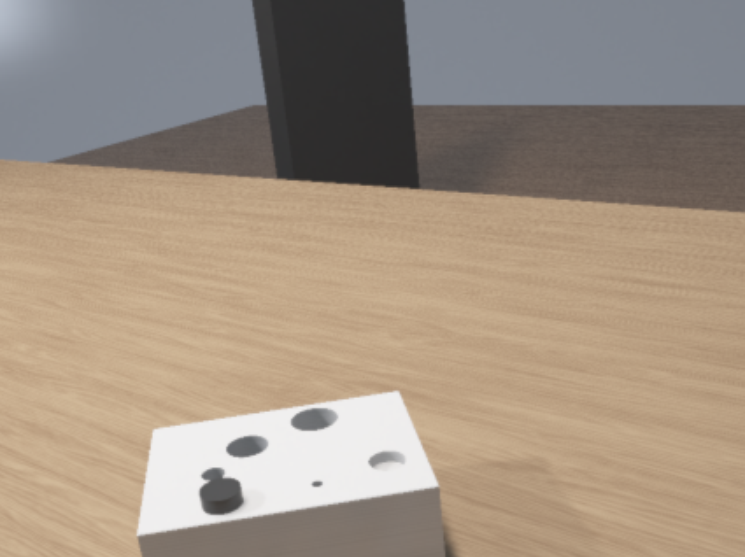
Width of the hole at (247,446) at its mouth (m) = 0.023 m
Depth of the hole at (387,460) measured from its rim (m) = 0.007 m
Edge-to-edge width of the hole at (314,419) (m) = 0.027 m
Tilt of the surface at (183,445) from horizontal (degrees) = 0°
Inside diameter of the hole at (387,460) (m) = 0.019 m
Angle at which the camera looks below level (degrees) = 19°
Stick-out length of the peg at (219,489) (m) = 0.008 m
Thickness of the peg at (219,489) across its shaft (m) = 0.021 m
